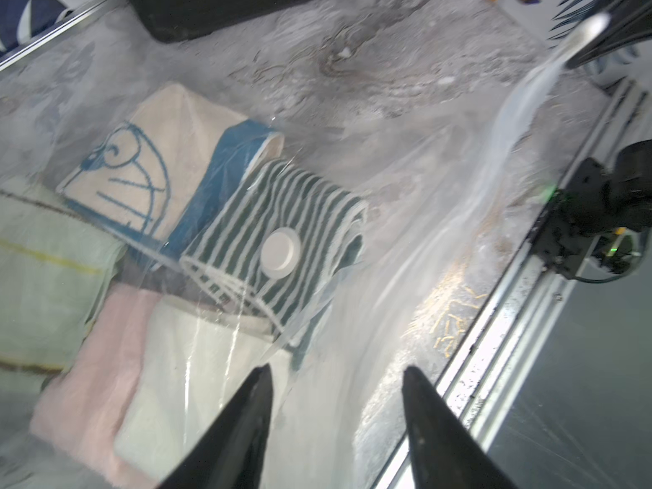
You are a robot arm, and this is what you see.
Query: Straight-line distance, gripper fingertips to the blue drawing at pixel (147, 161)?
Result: about 40.5 cm
